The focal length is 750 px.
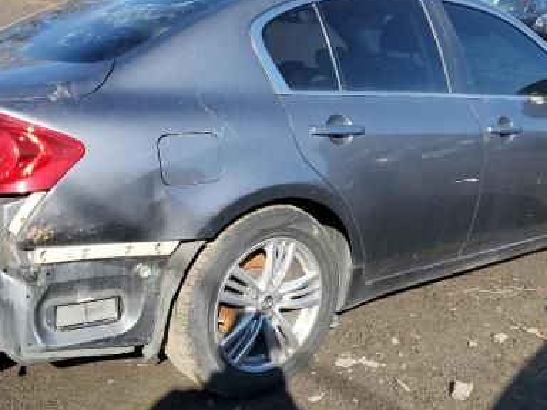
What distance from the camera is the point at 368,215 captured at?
3.35m

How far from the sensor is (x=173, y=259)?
2.79 meters

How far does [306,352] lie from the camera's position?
3.38 metres

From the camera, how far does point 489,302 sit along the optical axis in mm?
4305

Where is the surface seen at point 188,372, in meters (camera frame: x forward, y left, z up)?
(3.03, 0.34, -0.68)

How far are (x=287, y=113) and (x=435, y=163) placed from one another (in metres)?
0.87

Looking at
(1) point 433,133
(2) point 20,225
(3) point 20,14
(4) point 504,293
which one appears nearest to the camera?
(2) point 20,225

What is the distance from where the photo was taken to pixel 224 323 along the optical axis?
3182 mm

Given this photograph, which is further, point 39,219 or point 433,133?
point 433,133

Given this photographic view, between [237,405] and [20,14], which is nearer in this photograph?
[237,405]

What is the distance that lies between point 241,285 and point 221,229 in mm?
328

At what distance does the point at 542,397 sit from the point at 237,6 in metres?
2.18

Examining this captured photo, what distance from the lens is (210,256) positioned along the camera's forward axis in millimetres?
2861

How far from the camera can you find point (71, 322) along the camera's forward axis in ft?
8.69

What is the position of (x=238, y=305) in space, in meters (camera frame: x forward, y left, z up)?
(3.12, 0.15, -0.42)

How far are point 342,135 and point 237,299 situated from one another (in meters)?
0.83

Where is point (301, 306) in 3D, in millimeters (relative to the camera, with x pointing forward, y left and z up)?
(3298, -122, -449)

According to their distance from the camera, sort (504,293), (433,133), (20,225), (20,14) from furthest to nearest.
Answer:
(20,14) → (504,293) → (433,133) → (20,225)

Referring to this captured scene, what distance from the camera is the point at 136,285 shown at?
274 cm

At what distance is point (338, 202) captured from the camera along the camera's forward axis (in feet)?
10.5

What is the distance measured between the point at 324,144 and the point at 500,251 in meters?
1.52

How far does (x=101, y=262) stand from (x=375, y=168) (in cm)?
130

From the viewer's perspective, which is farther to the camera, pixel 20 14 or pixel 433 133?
pixel 20 14
